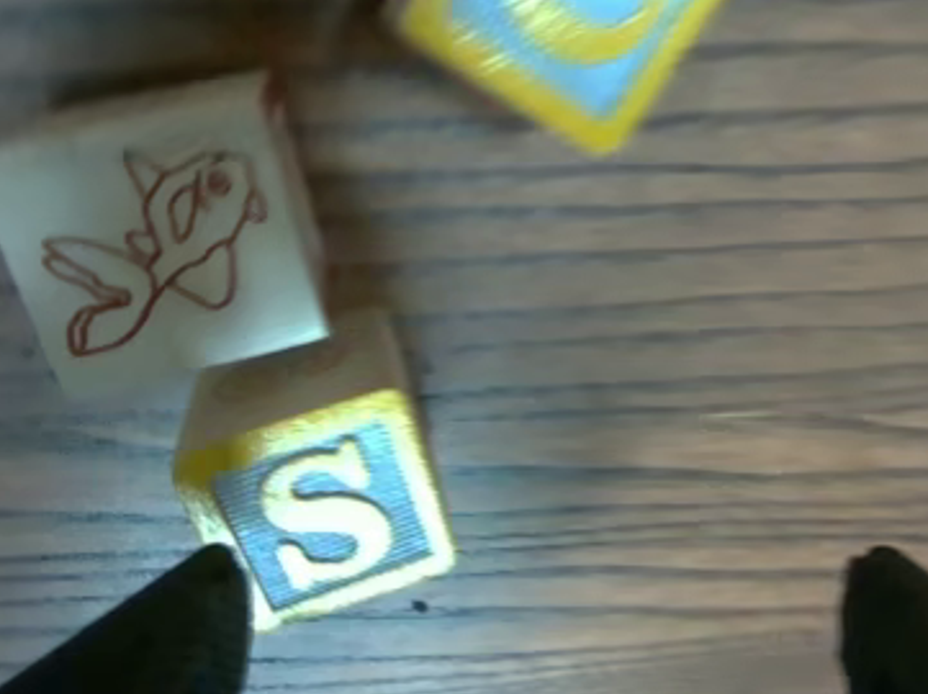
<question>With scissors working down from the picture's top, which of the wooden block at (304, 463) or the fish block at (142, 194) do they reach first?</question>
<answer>the fish block</answer>
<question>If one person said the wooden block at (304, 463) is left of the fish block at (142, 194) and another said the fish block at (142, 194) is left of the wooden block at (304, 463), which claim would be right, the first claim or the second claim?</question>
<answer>the second claim</answer>
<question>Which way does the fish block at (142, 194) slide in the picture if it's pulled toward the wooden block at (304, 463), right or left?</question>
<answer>right</answer>
